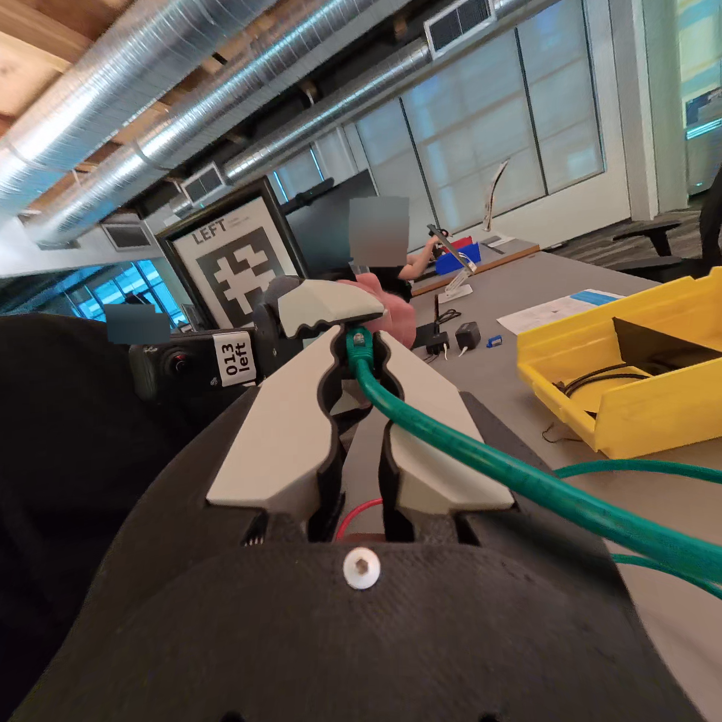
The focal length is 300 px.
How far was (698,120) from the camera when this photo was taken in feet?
11.37

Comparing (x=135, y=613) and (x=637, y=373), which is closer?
(x=135, y=613)

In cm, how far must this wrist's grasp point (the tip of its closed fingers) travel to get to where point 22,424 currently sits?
33.9

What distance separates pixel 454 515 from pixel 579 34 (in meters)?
6.01

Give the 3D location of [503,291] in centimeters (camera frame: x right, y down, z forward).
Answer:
(58.9, -28.5, 125.0)

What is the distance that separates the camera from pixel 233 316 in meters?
0.62

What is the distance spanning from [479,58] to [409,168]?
1.47 m

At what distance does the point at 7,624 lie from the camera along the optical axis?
0.21 meters

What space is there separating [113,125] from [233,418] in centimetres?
391.3

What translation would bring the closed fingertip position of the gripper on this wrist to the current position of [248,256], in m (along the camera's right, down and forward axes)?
(-0.216, -0.186, 0.429)

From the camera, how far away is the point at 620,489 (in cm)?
31.0

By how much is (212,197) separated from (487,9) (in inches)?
162.19

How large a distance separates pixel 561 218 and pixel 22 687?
575.6 centimetres

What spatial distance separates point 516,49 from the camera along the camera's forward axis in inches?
152.32

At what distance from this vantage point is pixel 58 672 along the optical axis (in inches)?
1.65

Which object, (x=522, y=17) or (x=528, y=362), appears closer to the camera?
(x=528, y=362)

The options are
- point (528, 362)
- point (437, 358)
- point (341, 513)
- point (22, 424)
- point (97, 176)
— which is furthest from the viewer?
point (97, 176)

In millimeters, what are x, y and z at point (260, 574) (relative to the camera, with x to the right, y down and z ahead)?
(-16, 34, 49)

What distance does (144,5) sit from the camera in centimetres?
204.9

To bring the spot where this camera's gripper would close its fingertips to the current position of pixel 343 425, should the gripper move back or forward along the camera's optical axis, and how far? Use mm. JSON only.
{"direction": "forward", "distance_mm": 38}

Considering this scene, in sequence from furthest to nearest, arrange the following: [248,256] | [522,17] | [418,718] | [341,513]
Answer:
[522,17], [248,256], [341,513], [418,718]

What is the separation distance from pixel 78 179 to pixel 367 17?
12.177 ft

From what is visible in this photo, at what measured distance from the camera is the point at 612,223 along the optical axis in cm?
432.5

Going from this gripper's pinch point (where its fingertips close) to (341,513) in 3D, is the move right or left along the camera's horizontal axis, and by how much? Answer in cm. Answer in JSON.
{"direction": "left", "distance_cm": 2.8}

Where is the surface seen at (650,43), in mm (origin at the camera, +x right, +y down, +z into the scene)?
(3235, -3547, 3387)

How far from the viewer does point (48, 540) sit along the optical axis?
252mm
